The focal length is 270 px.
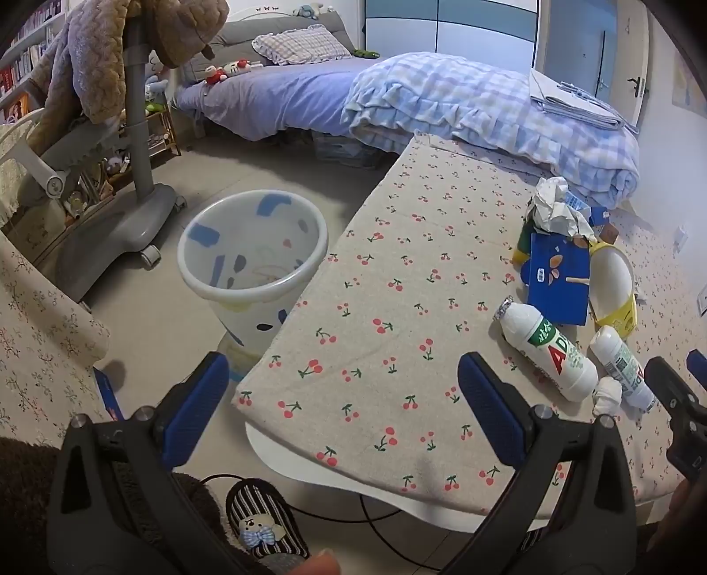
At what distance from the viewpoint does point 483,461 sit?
5.51 inches

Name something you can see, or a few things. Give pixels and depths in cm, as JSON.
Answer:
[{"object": "cherry-print table", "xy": [397, 274], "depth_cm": 25.7}]

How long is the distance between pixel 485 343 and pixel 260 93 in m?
1.095

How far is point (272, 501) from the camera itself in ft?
1.038

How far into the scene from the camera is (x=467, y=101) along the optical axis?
425 millimetres

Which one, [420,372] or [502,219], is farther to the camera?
[502,219]

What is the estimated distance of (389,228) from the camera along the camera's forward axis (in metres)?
0.302

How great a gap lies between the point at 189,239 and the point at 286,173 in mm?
818

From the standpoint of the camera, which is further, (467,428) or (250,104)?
(250,104)

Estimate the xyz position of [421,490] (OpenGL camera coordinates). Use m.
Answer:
(0.051, -0.136, -0.130)

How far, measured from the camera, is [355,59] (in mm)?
1512

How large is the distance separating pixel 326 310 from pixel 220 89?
131.0 cm

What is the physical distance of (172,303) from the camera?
0.617 metres

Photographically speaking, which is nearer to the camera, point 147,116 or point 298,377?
point 298,377

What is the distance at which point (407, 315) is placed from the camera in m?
0.226

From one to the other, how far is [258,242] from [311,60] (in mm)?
1558

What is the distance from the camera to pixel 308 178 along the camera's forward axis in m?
0.992

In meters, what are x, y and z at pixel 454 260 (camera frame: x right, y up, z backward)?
(0.117, 0.019, -0.269)
